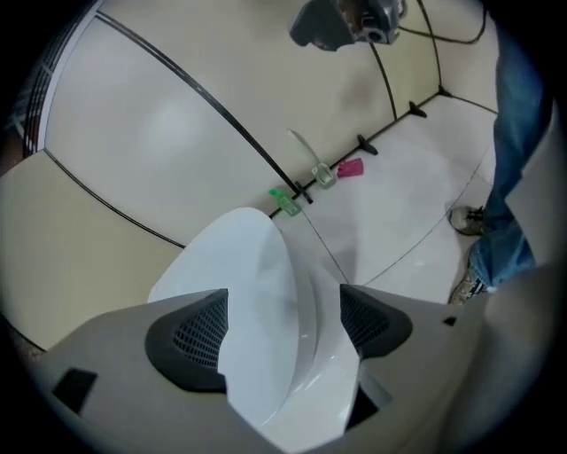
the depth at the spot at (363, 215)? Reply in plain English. Maybe 53.5 cm.
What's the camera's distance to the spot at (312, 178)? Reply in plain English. Approximately 85.8 cm.
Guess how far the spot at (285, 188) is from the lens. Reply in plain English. Approximately 85.3 cm.
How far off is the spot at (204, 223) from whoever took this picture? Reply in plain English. About 82.6 cm.
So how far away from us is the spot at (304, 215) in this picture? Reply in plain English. It's roughly 74.3 cm from the lens.
